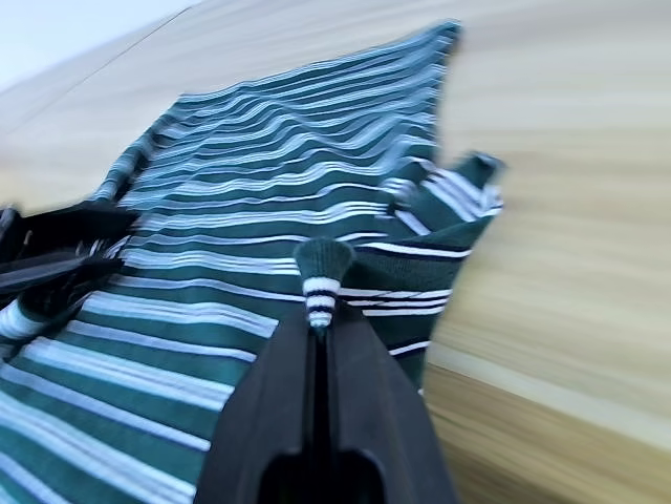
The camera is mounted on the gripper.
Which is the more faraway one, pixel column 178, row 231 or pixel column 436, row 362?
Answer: pixel column 178, row 231
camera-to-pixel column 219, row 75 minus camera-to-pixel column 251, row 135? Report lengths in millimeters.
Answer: 115mm
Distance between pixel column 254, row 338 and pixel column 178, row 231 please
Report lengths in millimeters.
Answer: 112mm
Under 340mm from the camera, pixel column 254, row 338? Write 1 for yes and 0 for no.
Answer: 1
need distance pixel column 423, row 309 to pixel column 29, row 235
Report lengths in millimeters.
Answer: 248mm
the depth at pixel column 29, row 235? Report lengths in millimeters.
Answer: 204mm
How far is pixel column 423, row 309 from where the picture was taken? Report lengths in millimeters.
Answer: 122mm
